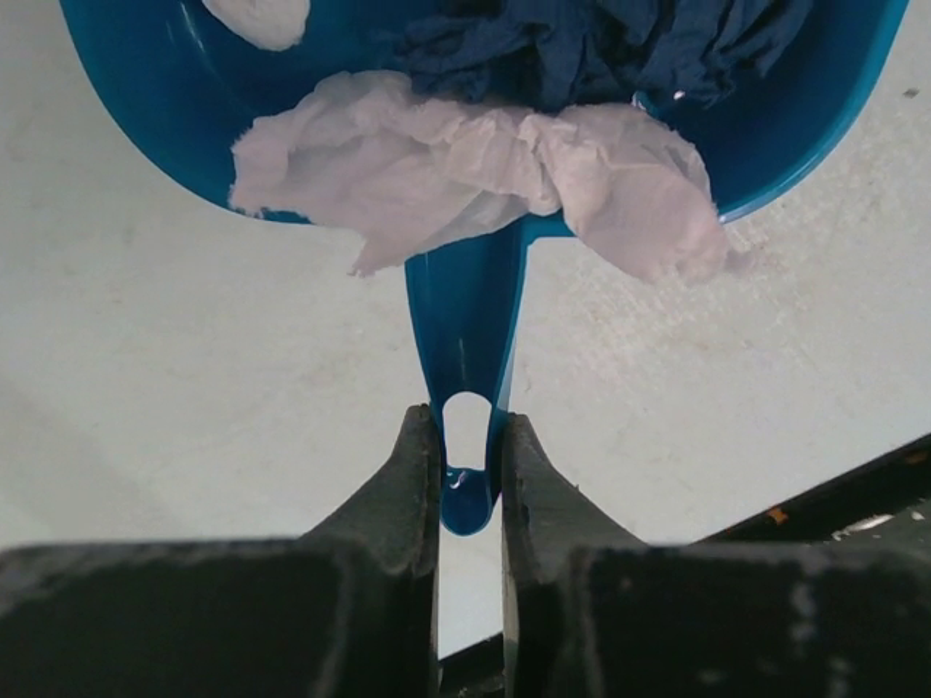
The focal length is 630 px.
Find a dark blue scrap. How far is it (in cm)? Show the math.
Location: (556, 54)
Edges: (396, 55), (778, 55)
Size in the image = 778 - 396 = 382 px
Real size ≈ 5.7 cm
Depth = focal length · real size / size in the image = 630 · 5.7 / 382 = 9.4 cm
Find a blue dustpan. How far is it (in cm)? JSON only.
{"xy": [188, 83], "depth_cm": 10.2}
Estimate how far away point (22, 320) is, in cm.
26.9
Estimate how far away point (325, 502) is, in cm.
30.1
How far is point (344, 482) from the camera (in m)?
0.29
